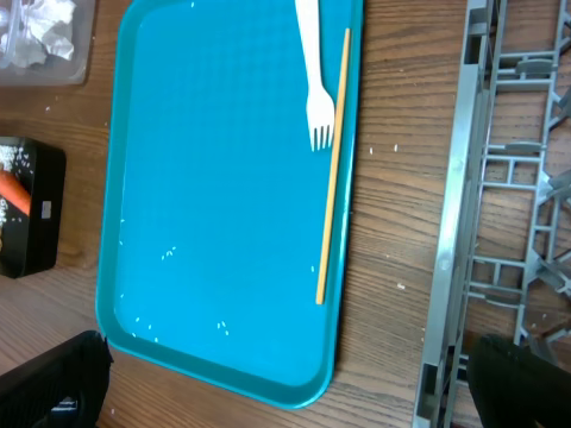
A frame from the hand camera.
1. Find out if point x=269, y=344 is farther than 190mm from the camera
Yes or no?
yes
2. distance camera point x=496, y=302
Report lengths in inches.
Somewhere near 10.2in.
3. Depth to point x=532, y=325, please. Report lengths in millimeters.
263mm or so.
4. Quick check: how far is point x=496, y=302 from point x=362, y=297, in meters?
Close to 0.103m.
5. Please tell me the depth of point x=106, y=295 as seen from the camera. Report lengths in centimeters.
Approximately 45.9cm.
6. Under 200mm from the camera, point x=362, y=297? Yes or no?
no
